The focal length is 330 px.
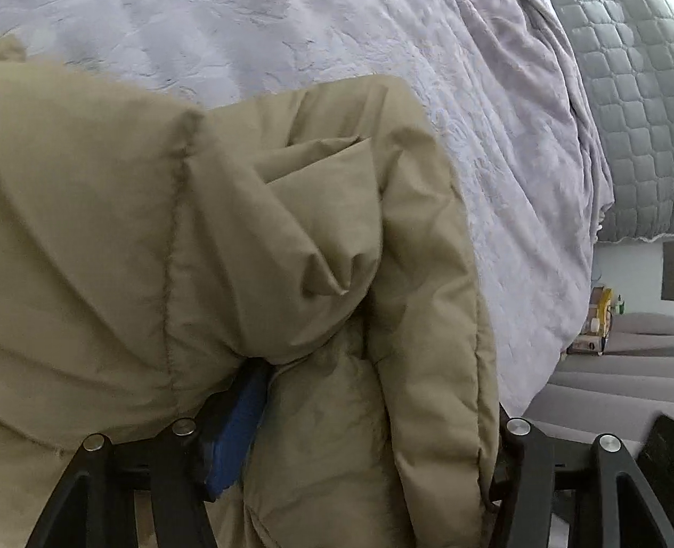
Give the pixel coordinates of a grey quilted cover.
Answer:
(644, 99)

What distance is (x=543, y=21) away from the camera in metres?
0.394

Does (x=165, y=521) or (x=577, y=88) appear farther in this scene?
(x=577, y=88)

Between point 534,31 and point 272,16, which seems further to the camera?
point 534,31

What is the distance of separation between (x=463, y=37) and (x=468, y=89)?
10.2 cm

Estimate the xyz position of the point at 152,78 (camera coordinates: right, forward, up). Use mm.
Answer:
(-105, 140, 109)

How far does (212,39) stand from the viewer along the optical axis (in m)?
0.156

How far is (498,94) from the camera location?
374 millimetres

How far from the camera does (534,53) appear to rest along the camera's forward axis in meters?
0.394

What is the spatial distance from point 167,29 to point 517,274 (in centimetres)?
41.9

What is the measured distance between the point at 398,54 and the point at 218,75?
0.174 metres

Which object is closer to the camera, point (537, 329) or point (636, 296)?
point (537, 329)

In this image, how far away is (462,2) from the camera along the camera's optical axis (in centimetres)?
35.2

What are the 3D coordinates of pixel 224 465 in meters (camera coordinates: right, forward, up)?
(-0.029, 0.069, -0.047)

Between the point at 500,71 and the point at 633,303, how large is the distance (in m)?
0.966

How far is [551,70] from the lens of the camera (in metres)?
0.407

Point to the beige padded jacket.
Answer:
(138, 233)

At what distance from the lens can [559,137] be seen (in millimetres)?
428

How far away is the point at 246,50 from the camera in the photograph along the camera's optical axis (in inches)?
6.65
